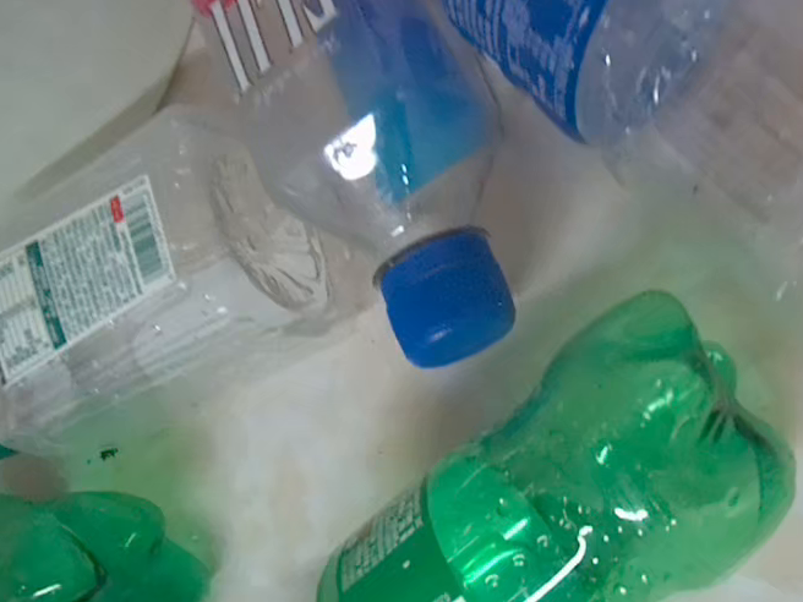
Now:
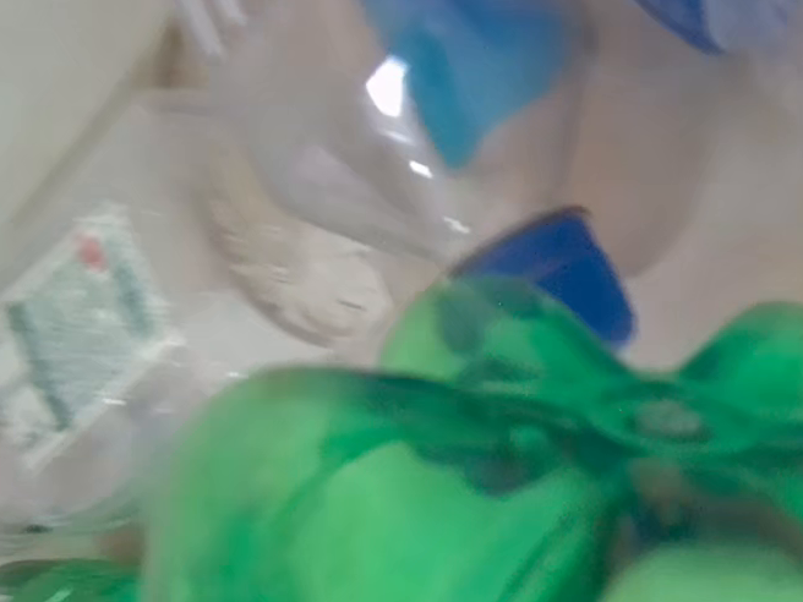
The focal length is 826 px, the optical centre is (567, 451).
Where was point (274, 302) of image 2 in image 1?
[253, 270]
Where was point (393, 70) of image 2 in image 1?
[370, 121]
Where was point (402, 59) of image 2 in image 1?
[377, 115]
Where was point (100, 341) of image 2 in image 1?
[111, 276]
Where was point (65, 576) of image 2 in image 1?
out of view
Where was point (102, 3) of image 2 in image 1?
[128, 43]
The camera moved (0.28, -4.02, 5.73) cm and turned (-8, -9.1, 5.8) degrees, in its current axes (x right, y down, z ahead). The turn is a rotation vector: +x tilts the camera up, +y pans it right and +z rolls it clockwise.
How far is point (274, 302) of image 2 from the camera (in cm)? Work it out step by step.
Match in image 1: (253, 270)
Lens distortion: small, but non-square pixels can throw off triangulation
Depth ~ 15.2 cm
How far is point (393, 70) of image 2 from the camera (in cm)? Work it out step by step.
Match in image 1: (370, 121)
Lens distortion: small, but non-square pixels can throw off triangulation
Depth ~ 12.6 cm
